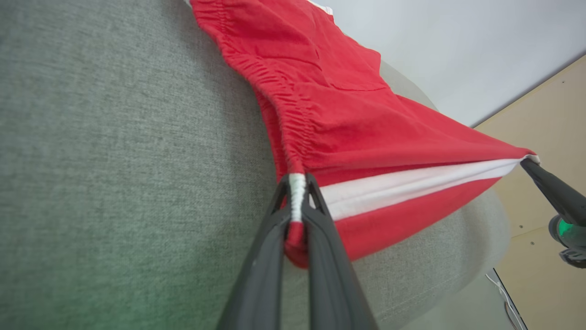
**In this image, is the shorts at (x=330, y=105) over 6 centimeters away from the camera? Write 1 for yes and 0 for no.**
1

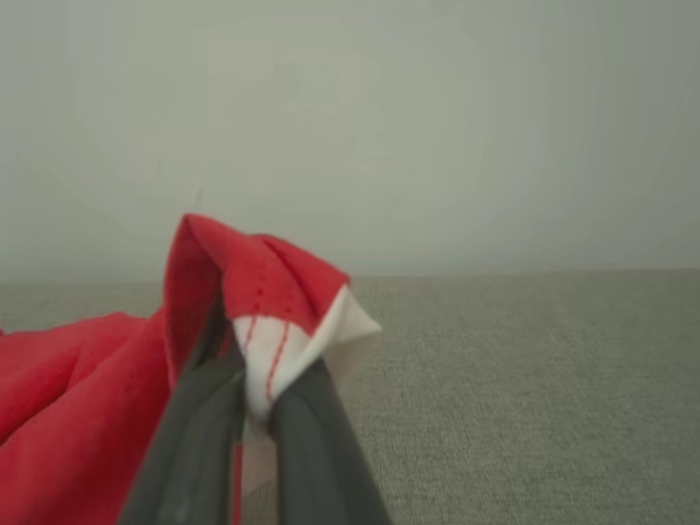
**In this image, is pixel (x=141, y=6) over 20 centimeters away from the camera? Write 1 for yes and 0 for no.**
1

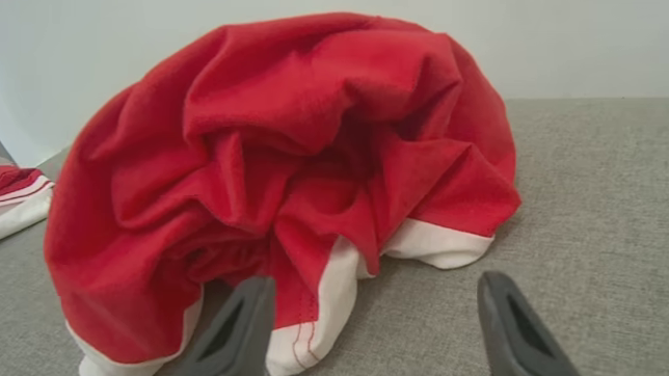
**In this image, is pixel (x=28, y=175) over 20 centimeters away from the camera? Write 1 for yes and 0 for no.**
1

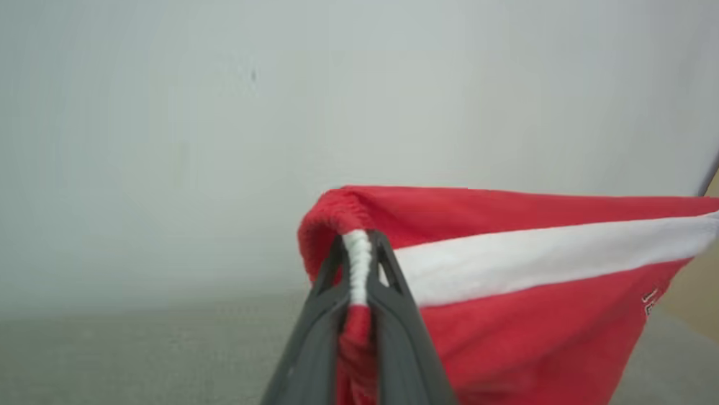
**In this image, is pixel (x=199, y=96) over 30 centimeters away from the camera? Write 1 for yes and 0 for no.**
1

